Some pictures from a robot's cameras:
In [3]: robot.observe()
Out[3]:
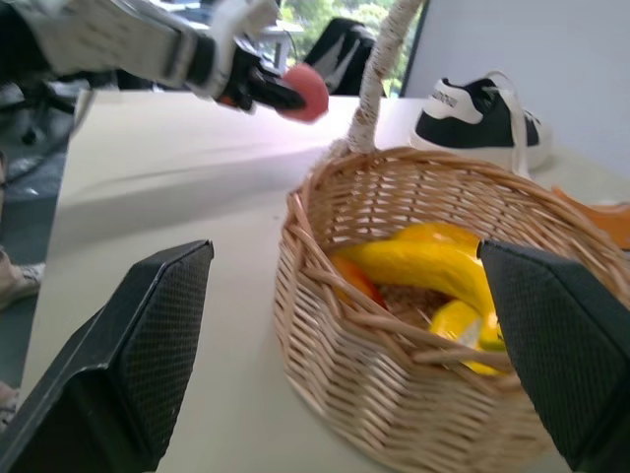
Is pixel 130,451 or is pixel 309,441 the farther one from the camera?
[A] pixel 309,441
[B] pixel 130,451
A
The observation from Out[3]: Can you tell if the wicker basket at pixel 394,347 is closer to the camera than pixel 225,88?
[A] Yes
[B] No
A
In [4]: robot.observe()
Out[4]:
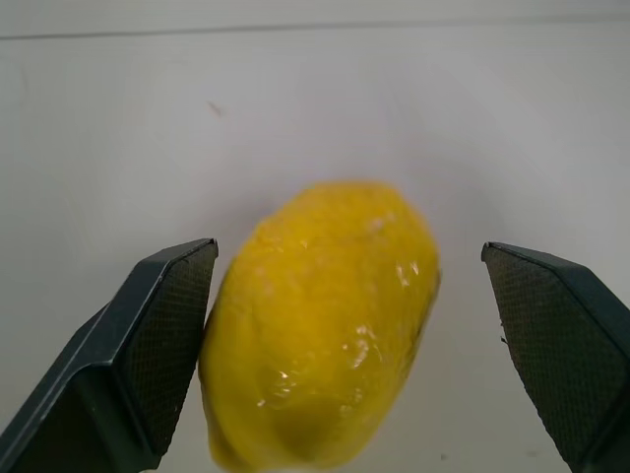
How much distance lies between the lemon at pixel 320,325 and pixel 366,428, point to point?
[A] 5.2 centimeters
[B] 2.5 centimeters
B
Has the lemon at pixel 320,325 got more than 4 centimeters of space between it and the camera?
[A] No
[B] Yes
B
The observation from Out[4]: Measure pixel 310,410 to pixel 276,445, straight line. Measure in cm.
0.9 centimeters
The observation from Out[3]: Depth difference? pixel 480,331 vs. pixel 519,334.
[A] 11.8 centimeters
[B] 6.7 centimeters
A
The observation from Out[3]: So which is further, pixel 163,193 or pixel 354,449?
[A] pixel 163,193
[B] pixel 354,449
A
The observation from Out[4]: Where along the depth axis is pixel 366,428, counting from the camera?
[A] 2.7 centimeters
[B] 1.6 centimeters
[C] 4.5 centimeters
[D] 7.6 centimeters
D
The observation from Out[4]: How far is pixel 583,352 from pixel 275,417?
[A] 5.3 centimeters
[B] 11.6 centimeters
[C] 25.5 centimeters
A
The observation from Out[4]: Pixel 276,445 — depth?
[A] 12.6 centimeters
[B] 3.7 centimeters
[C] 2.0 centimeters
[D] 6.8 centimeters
D
